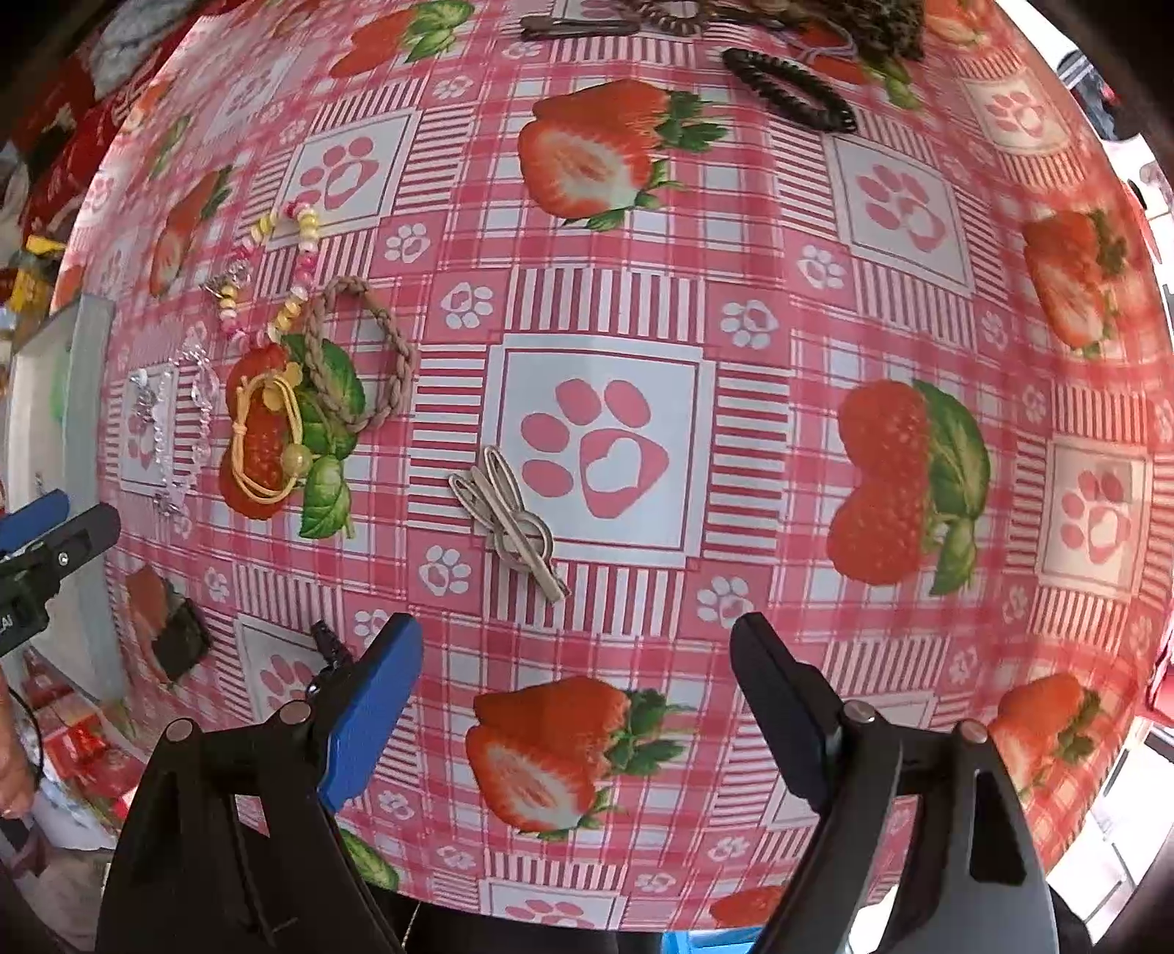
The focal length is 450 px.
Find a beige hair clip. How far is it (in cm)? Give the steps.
Location: (511, 522)
Edges: (472, 466), (561, 599)
Size in pixels = √((561 − 472)² + (599 − 466)²) = 160 px
Actual size ≈ 5.3 cm
Depth = focal length × actual size ÷ size in pixels = 450 × 5.3 ÷ 160 = 14.9 cm
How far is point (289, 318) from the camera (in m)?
0.150
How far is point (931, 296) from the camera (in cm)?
12.8
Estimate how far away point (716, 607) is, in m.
0.147
